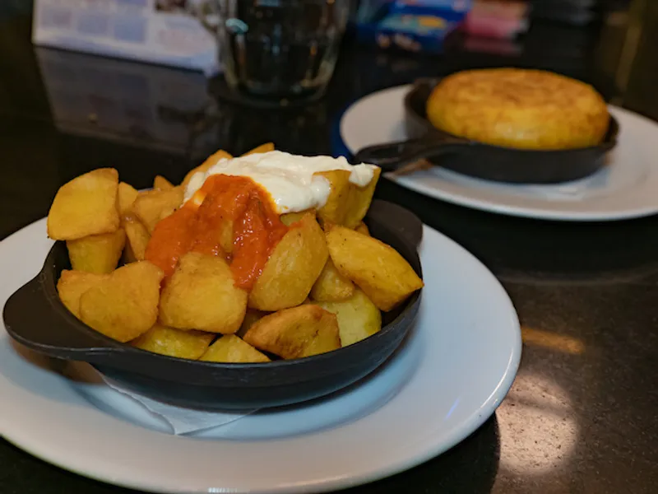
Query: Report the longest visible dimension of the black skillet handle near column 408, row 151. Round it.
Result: 0.08 metres.
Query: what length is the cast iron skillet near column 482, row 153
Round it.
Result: Looks like 0.16 metres.
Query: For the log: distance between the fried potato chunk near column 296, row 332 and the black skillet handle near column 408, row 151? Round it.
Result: Estimated: 0.25 metres.
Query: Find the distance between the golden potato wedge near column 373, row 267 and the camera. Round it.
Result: Its depth is about 0.47 metres.
